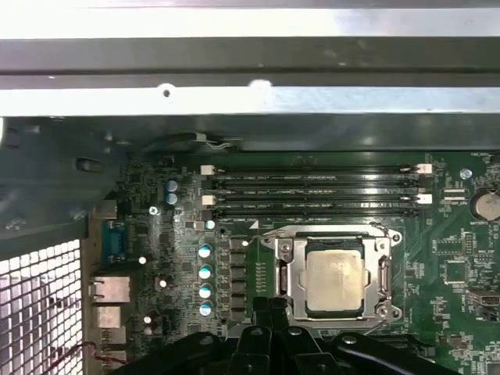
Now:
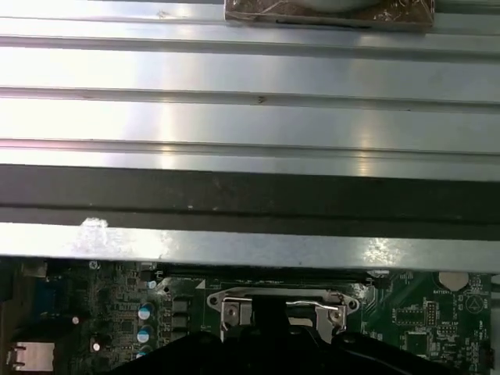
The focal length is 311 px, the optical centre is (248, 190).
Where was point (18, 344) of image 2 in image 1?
[96, 278]
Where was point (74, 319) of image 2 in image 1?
[141, 259]
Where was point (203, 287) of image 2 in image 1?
[256, 227]
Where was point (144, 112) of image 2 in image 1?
hidden
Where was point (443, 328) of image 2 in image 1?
[480, 256]
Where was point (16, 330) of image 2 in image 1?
[93, 267]
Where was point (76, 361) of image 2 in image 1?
[141, 300]
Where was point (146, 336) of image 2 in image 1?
[207, 273]
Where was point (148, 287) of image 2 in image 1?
[206, 228]
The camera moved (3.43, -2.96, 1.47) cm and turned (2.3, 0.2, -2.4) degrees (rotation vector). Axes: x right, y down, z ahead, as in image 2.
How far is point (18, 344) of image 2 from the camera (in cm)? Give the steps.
In image 1: (96, 278)
Lens distortion: small
Without the rotation = (96, 278) rotated by (-2.3, -0.2, 2.4) degrees = (89, 285)
Parallax in x = 89 - 18 = 71 px
Pixels from centre = 89 - 248 = -159 px
Depth = (focal length * move right - pixels from centre * move ahead) / parallax = (311 * 3.43 - (-159) * 1.47) / 71 = (1066.73 - (-233.73)) / 71 = 1300.46 / 71 = 18.3 cm
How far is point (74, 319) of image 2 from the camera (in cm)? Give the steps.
In image 1: (141, 259)
Lens distortion: small
Without the rotation = (141, 259) rotated by (-2.3, -0.2, 2.4) degrees = (136, 268)
Parallax in x = 136 - 74 = 62 px
Pixels from centre = 136 - 248 = -112 px
Depth = (focal length * move right - pixels from centre * move ahead) / parallax = (311 * 3.43 - (-112) * 1.47) / 62 = (1066.73 - (-164.64)) / 62 = 1231.37 / 62 = 19.9 cm
